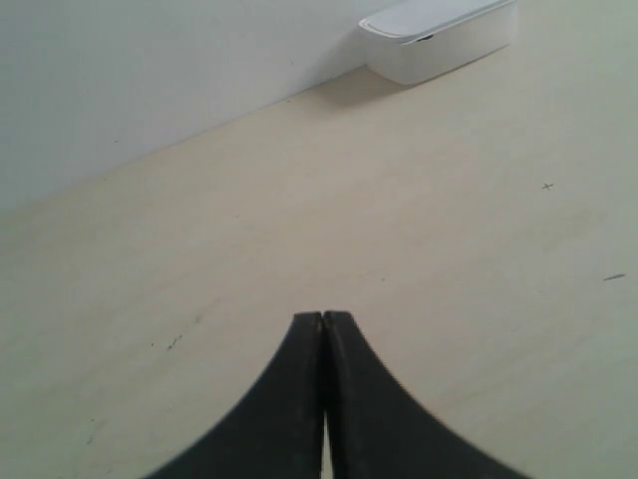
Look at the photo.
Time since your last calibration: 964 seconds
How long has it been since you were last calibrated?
964 seconds
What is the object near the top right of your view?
A white box-like container
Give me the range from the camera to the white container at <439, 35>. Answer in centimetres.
approx. 58.4cm
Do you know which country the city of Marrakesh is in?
Marrakesh is in Morocco.
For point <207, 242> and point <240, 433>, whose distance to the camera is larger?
point <207, 242>
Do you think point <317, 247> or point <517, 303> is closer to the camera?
point <517, 303>
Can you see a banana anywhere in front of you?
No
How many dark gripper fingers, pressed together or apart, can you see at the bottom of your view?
Two
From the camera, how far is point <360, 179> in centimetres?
approx. 47.9cm
